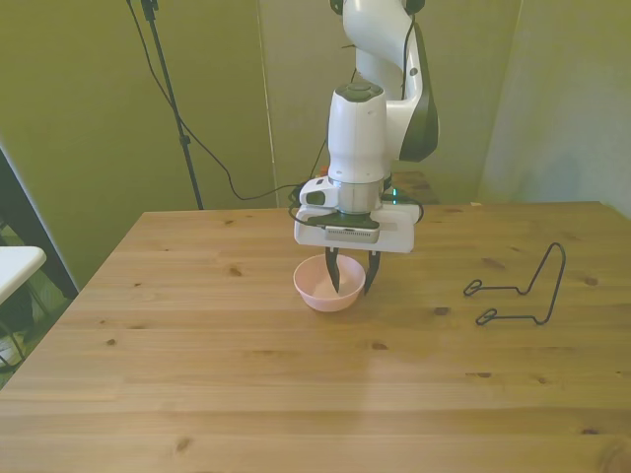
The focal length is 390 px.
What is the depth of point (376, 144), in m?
0.551
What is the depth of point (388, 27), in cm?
66.0
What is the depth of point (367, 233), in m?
0.631
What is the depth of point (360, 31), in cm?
68.5
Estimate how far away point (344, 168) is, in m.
0.569
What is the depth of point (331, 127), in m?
0.558
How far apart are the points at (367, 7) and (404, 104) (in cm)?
19.6
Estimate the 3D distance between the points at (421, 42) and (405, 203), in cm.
28.0
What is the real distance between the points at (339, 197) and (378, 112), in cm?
13.3
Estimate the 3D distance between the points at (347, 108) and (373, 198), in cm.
13.7
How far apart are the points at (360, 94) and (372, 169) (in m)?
0.107
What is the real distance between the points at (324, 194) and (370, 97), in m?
0.155
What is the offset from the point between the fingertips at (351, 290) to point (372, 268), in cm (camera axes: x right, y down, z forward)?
3.2, -4.3, -4.2
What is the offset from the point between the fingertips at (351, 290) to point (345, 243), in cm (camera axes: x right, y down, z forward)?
-1.5, -8.5, -6.1
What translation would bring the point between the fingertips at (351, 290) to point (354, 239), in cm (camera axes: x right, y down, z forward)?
-0.1, -9.2, -6.8
